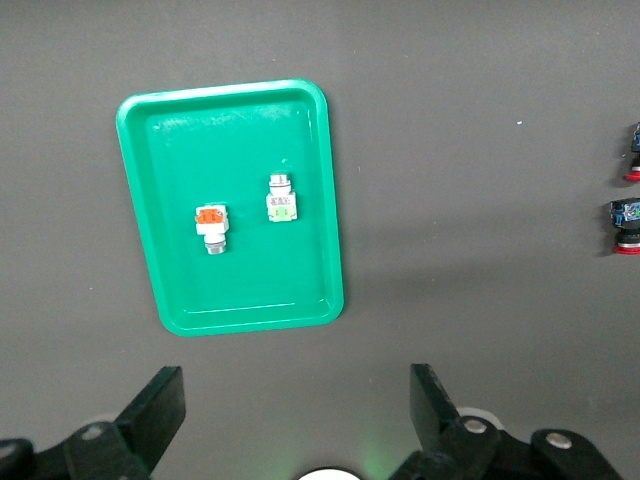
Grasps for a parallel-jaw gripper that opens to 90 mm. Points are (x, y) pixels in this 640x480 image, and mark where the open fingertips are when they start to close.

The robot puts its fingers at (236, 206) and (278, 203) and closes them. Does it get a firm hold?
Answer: No

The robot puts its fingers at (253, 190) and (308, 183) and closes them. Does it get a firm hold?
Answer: Yes

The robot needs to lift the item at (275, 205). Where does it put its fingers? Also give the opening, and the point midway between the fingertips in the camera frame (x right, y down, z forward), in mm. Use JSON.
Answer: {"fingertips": [[261, 195], [304, 195]], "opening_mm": 57, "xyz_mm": [-54, -66, 526]}

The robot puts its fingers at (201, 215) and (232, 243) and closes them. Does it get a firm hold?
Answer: No

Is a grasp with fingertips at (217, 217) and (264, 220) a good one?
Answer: No

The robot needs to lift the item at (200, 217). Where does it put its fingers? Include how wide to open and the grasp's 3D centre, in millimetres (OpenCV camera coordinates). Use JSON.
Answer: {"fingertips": [[187, 226], [244, 219]], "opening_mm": 80, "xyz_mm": [-148, -29, 534]}

